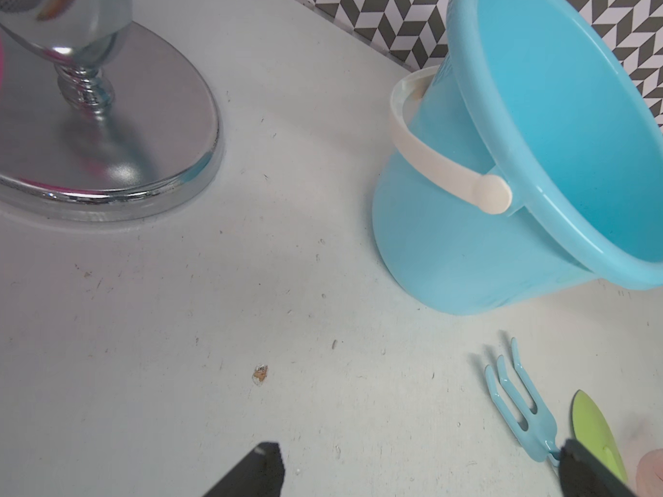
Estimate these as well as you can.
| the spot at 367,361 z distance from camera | 26.1 centimeters |
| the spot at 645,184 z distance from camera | 22.0 centimeters |
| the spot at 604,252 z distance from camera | 13.0 centimeters |
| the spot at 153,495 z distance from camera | 19.4 centimeters |
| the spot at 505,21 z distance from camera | 22.4 centimeters |
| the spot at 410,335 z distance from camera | 28.2 centimeters |
